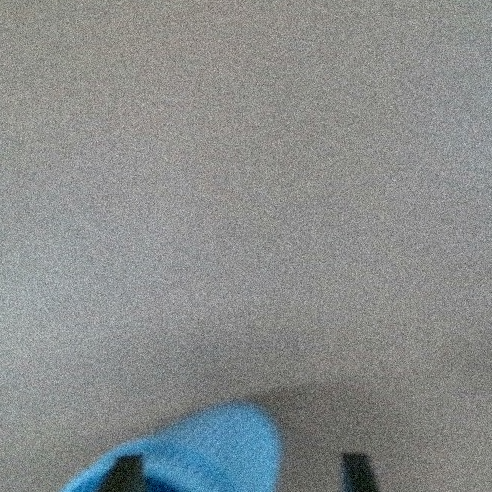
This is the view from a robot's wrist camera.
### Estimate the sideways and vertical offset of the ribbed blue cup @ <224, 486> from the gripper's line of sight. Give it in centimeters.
left 1, down 3

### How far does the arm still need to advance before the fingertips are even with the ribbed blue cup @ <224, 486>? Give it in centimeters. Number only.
5

